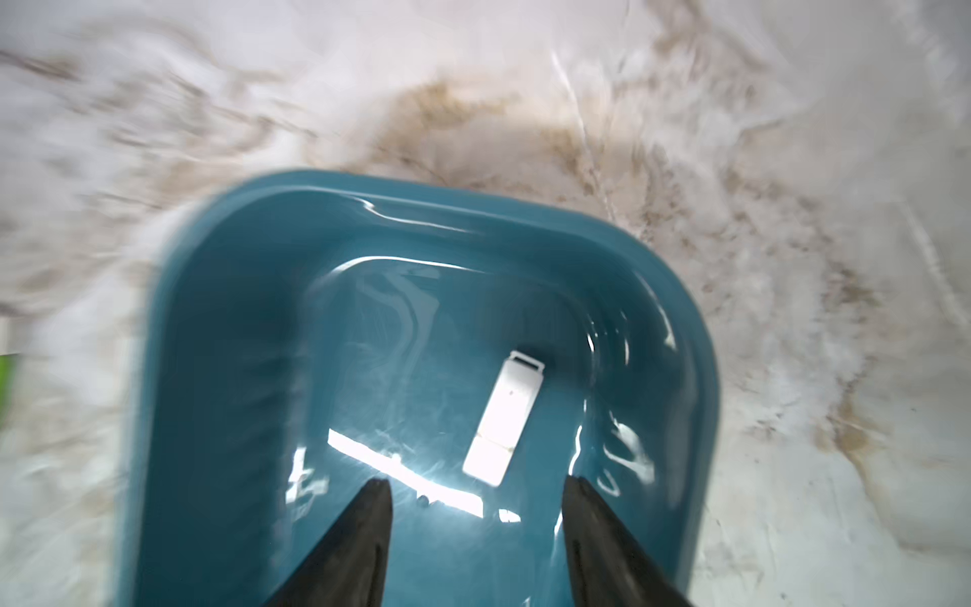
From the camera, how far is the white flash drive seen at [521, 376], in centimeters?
14.8 cm
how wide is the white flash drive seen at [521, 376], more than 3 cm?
no
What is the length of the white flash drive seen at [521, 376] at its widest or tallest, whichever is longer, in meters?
0.055 m
